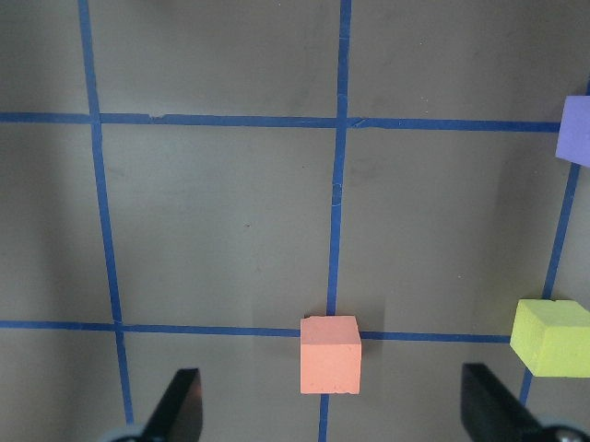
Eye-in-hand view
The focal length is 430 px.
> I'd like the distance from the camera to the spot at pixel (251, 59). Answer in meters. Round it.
0.41
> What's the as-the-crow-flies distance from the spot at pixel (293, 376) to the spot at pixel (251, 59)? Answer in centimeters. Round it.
36
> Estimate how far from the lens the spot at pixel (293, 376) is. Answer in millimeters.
515
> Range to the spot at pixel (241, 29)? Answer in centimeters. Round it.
40
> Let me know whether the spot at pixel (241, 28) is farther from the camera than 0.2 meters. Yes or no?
Yes
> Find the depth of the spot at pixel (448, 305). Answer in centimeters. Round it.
48
